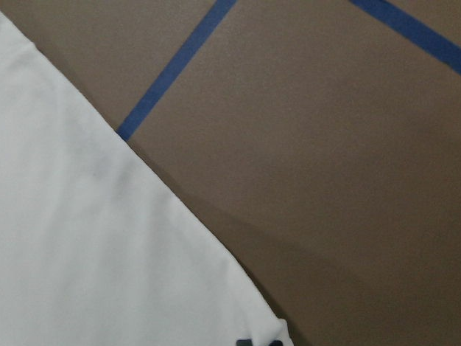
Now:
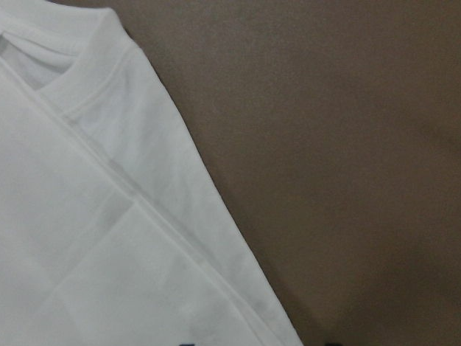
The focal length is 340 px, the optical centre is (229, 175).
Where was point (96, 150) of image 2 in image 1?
out of view
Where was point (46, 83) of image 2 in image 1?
out of view
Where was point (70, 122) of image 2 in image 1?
out of view
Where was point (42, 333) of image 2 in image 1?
out of view
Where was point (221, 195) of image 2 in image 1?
out of view
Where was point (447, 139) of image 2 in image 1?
out of view
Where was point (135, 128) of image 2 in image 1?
out of view
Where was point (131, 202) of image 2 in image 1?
out of view
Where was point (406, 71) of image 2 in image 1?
out of view
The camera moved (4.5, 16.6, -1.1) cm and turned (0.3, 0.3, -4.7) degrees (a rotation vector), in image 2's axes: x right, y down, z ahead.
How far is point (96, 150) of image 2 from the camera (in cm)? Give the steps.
In image 1: out of view, so can't triangulate
Depth by eye ≈ 18.0 cm
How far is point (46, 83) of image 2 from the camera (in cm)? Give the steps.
In image 1: out of view, so can't triangulate
Depth by eye ≈ 19.3 cm
